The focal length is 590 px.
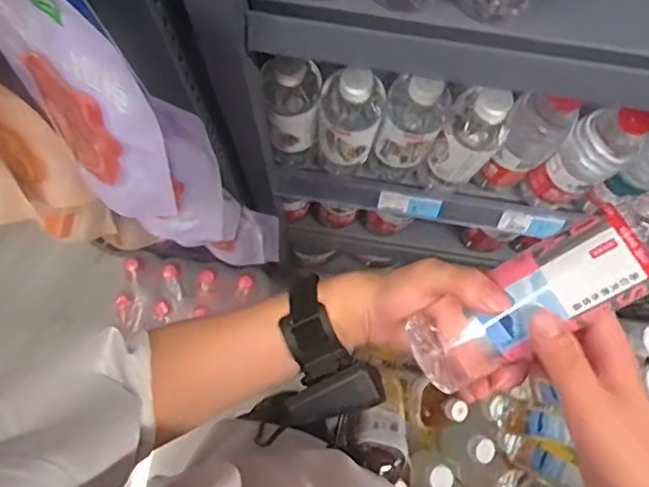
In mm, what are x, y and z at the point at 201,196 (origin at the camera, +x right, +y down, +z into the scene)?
(-113, -43, 538)

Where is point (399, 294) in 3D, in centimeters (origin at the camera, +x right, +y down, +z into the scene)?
(5.1, 3.4, 40.1)

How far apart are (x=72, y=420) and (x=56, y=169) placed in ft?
1.018

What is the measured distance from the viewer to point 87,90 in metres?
0.373

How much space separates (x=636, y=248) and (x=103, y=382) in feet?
1.091

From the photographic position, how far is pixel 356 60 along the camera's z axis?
0.463m

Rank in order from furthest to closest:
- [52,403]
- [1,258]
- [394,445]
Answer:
[1,258] → [394,445] → [52,403]

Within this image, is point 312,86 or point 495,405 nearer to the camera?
point 312,86

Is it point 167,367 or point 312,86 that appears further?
point 312,86

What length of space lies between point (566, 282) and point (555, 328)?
2.9cm

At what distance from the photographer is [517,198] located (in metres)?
0.728

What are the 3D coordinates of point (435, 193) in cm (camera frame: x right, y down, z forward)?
(13.9, -6.2, 73.9)

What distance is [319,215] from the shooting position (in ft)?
3.465

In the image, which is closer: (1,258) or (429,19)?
(429,19)

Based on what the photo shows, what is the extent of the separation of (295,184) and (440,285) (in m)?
0.401

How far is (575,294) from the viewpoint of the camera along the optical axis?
0.346m

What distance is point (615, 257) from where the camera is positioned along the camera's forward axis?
335mm

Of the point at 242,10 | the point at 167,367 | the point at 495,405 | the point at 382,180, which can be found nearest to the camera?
the point at 242,10

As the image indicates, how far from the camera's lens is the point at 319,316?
1.396 ft

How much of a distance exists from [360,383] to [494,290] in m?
0.129

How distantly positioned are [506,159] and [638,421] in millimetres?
347

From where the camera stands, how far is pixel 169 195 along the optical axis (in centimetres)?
47.2

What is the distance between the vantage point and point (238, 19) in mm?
388
